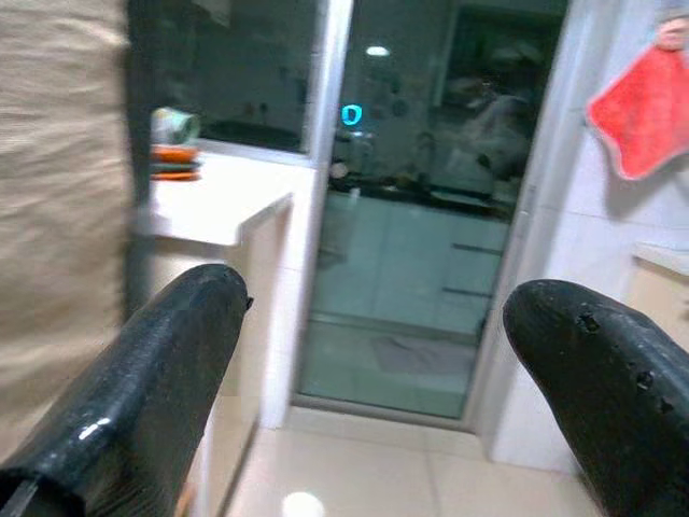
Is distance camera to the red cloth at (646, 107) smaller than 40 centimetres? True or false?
false

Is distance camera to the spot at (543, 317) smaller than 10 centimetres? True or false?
true

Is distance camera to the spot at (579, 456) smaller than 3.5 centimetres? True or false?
false

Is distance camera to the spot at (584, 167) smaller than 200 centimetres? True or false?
true

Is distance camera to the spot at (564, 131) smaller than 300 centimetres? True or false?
true

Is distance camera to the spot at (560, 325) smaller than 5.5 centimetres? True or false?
false

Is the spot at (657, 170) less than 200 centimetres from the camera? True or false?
true

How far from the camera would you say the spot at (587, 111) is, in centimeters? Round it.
It's 102 centimetres away.

